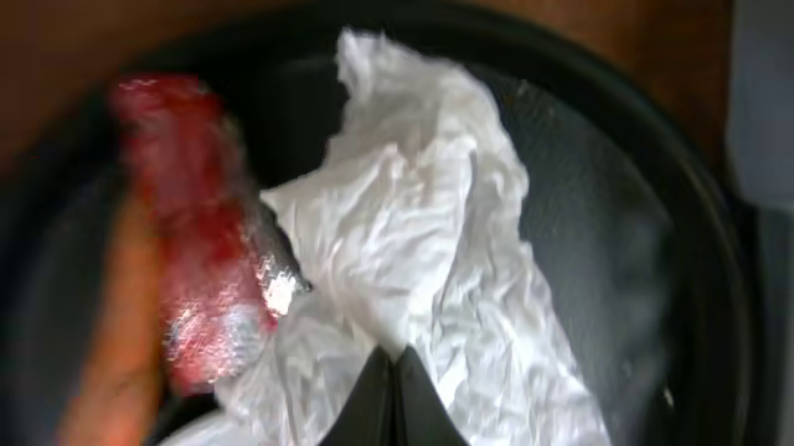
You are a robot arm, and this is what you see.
Tell me which way, left or right, the TCP should go for the blurred orange scrap seen at column 101, row 347. Left
I need to center on the red wrapper seen at column 197, row 259. Shift left or right? Left
If the end effector travels 4.2 in straight along where it's pointed, does it stop short of the blurred orange scrap seen at column 101, row 347? No
